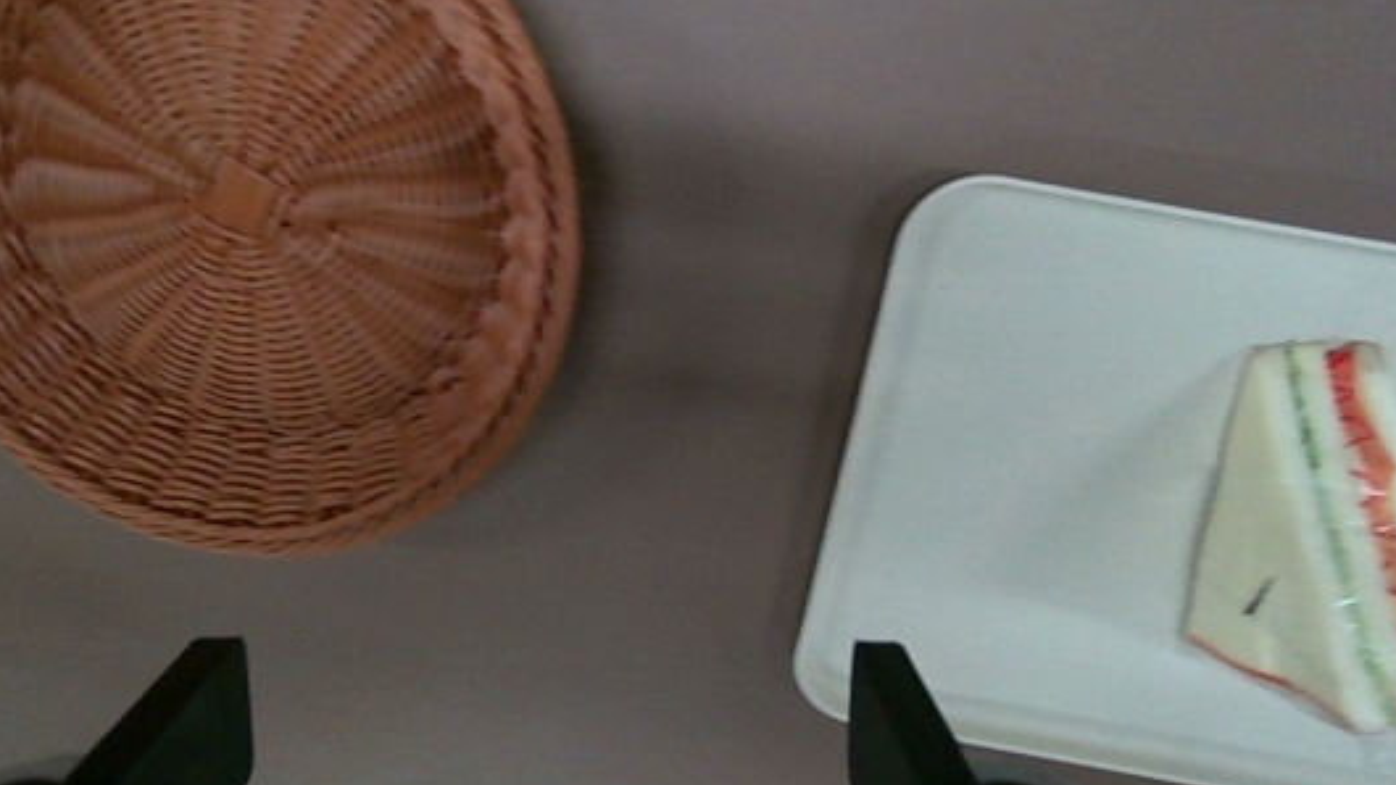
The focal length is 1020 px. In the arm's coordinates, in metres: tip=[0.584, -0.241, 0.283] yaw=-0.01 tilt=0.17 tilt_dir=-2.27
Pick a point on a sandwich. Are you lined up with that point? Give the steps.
Sandwich: pixel (1326, 538)
Going straight down, the gripper lands at: (673, 254)
Error right in the image ≈ 0.247 m
Error up in the image ≈ -0.090 m
Image right, in the arm's axes = (cos(yaw), sin(yaw)) = (cos(-0.01), sin(-0.01)) = (1.000, -0.010)
Image up, in the arm's axes = (-sin(yaw), cos(yaw)) = (0.010, 1.000)
Move = error right × image right + error up × image up = 0.247 × (1.000, -0.010) + (-0.090) × (0.010, 1.000) = (0.246, -0.092) m
Goal = tip + move = (0.584, -0.241) + (0.246, -0.092) = (0.830, -0.333) m
Distance to move = √(0.246² + (-0.092)²) = 0.263 m
Lined up (within 0.02 m)? 0.263 ≥ 0.02, so no
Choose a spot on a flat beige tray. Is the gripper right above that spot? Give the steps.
Flat beige tray: pixel (1020, 420)
Going straight down, the gripper lands at: (673, 254)
Error right in the image ≈ 0.150 m
Error up in the image ≈ -0.071 m
Image right, in the arm's axes = (cos(yaw), sin(yaw)) = (cos(-0.01), sin(-0.01)) = (1.000, -0.010)
Image up, in the arm's axes = (-sin(yaw), cos(yaw)) = (0.010, 1.000)
Move = error right × image right + error up × image up = 0.150 × (1.000, -0.010) + (-0.071) × (0.010, 1.000) = (0.149, -0.072) m
Goal = tip + move = (0.584, -0.241) + (0.149, -0.072) = (0.733, -0.313) m
Distance to move = √(0.149² + (-0.072)²) = 0.165 m
Lined up (within 0.02 m)? 0.165 ≥ 0.02, so no
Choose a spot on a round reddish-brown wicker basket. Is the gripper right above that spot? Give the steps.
Round reddish-brown wicker basket: pixel (209, 183)
Going straight down, the gripper lands at: (673, 254)
Error right in the image ≈ -0.194 m
Error up in the image ≈ 0.031 m
Image right, in the arm's axes = (cos(yaw), sin(yaw)) = (cos(-0.01), sin(-0.01)) = (1.000, -0.010)
Image up, in the arm's axes = (-sin(yaw), cos(yaw)) = (0.010, 1.000)
Move = error right × image right + error up × image up = -0.194 × (1.000, -0.010) + 0.031 × (0.010, 1.000) = (-0.194, 0.033) m
Goal = tip + move = (0.584, -0.241) + (-0.194, 0.033) = (0.390, -0.208) m
Distance to move = √((-0.194)² + 0.033²) = 0.197 m
Lined up (within 0.02 m)? 0.197 ≥ 0.02, so no
